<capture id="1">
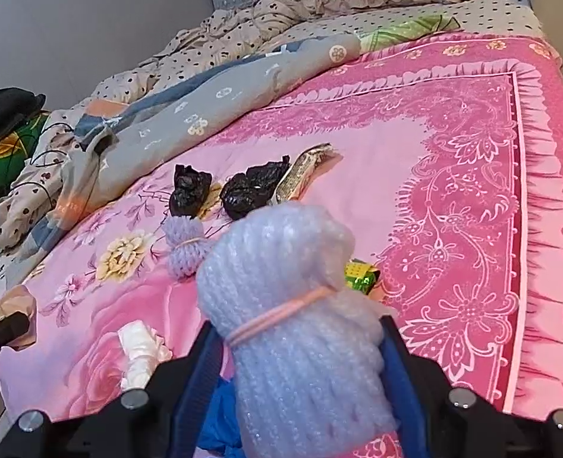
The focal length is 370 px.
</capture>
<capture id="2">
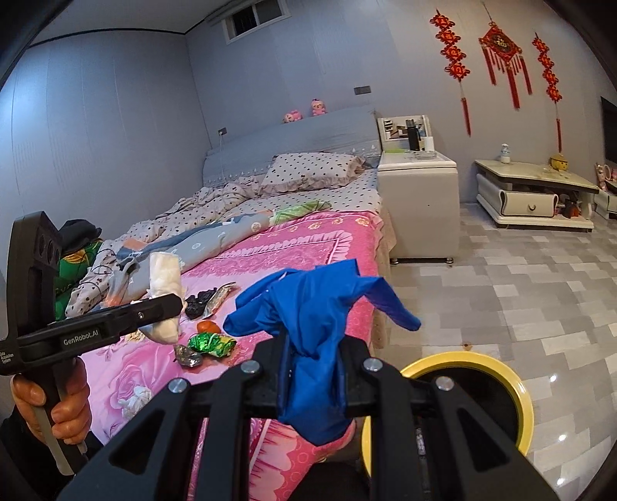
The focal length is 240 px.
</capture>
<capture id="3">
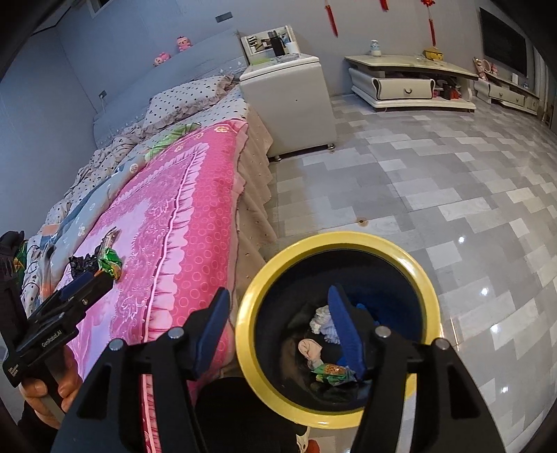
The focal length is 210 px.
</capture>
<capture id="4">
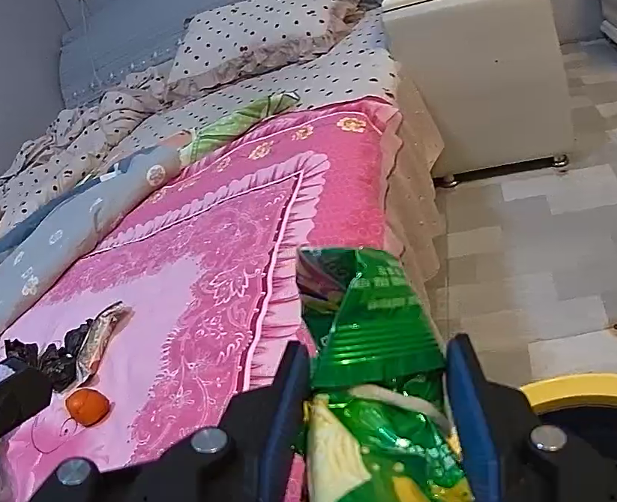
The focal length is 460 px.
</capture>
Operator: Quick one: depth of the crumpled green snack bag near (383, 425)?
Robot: 9.1cm
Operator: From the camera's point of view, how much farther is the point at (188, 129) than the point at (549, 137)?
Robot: 23.5cm
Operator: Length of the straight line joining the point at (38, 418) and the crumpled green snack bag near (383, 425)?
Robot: 60.6cm
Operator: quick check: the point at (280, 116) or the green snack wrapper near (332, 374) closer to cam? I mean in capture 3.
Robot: the green snack wrapper near (332, 374)
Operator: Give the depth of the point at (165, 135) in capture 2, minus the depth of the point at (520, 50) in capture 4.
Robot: 91.9cm
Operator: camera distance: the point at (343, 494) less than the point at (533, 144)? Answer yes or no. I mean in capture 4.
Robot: yes
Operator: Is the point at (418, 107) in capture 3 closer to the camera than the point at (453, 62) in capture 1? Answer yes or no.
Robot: no
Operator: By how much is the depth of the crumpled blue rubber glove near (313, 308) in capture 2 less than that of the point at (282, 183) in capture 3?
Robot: 107.7cm
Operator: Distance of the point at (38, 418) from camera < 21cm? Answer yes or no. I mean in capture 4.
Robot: no
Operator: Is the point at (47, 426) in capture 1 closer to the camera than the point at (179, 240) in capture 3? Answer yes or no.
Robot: yes
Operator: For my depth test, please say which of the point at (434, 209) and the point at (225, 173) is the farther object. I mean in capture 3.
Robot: the point at (434, 209)
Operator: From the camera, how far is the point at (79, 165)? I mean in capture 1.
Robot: 71.8cm
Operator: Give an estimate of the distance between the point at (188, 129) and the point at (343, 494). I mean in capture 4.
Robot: 145.4cm
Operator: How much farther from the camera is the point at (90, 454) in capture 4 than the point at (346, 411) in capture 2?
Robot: 35.4cm
